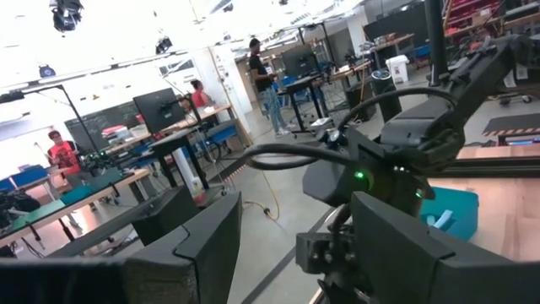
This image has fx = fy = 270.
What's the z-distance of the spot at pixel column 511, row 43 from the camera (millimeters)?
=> 336 mm
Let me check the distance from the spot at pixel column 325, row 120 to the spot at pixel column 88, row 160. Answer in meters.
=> 3.379 m
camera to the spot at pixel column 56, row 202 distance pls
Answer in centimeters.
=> 236.8 cm
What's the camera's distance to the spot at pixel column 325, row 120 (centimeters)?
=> 459.5 cm
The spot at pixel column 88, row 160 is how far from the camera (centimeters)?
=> 265.8 cm
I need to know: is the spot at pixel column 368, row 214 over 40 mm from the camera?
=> yes
